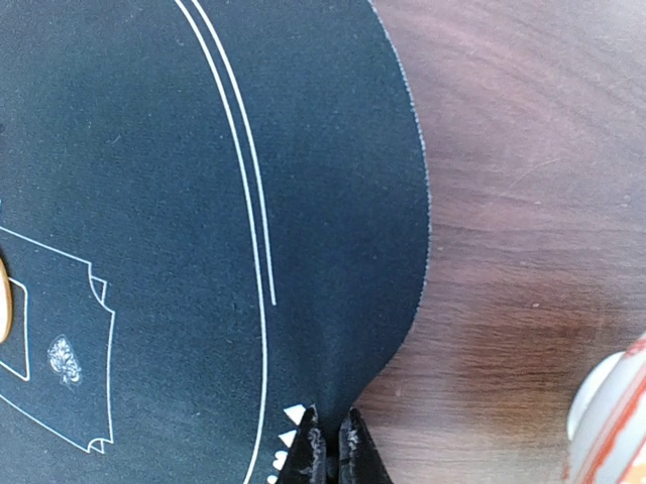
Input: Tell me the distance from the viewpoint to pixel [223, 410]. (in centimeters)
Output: Approximately 10.0 centimeters
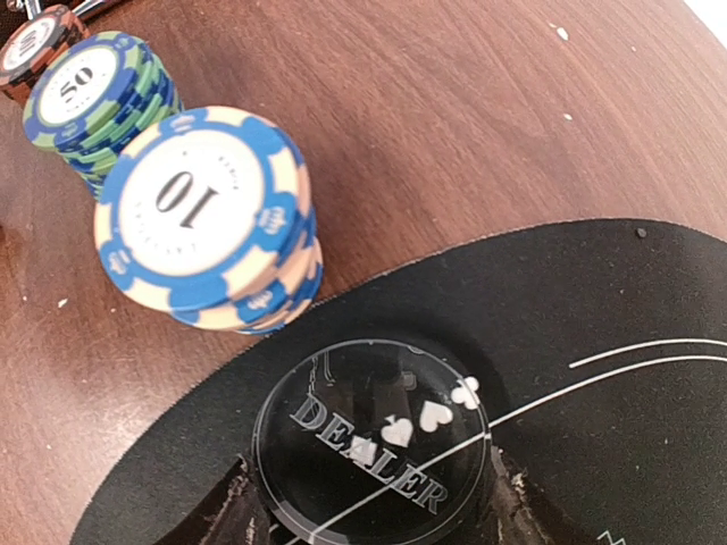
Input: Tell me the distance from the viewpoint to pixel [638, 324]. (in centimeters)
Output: Approximately 11.0 centimeters
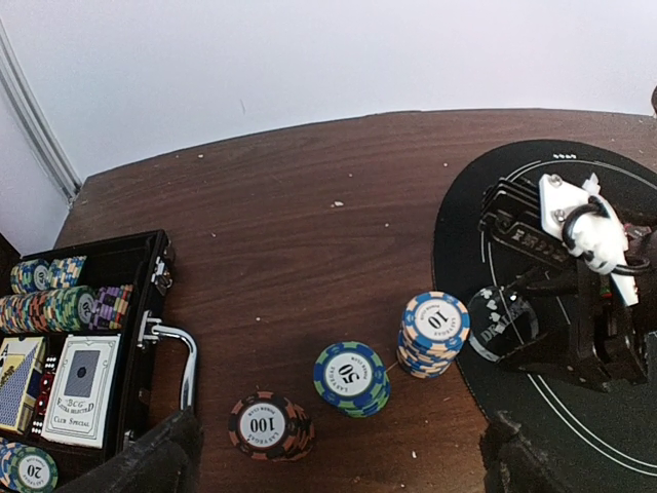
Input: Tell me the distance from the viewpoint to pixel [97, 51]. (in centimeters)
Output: Approximately 31.7 centimeters
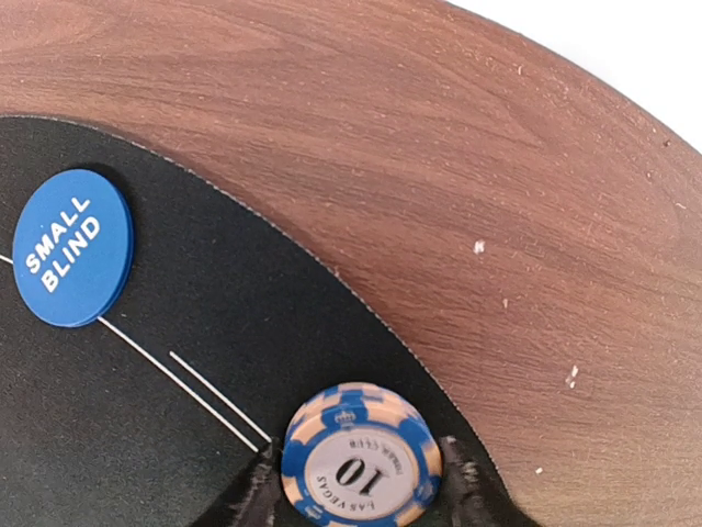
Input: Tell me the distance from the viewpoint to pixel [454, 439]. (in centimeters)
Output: Approximately 9.4 centimeters
